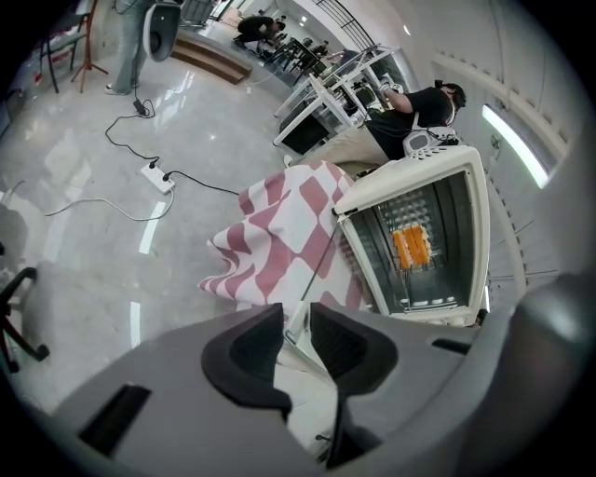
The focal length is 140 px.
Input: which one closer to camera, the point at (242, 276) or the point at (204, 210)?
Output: point at (242, 276)
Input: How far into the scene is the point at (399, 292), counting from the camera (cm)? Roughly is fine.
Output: 32
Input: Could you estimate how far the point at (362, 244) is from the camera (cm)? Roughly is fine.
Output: 29
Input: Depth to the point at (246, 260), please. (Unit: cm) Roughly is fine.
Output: 31
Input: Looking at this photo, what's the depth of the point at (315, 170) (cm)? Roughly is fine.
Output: 29
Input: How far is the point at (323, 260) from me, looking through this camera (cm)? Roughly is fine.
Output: 22
